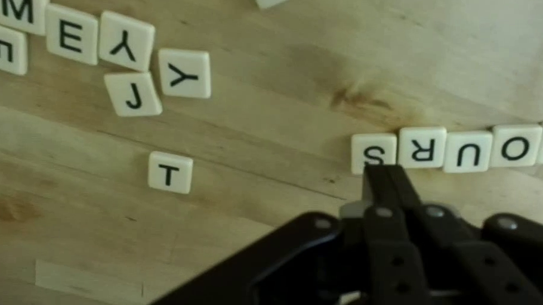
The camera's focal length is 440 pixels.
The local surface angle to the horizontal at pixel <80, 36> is 3°.
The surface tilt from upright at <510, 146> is 86°.
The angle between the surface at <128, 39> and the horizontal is 2°.
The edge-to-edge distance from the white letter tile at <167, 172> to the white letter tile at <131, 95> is 2 centimeters.
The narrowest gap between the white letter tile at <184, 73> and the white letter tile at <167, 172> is 3 centimeters.
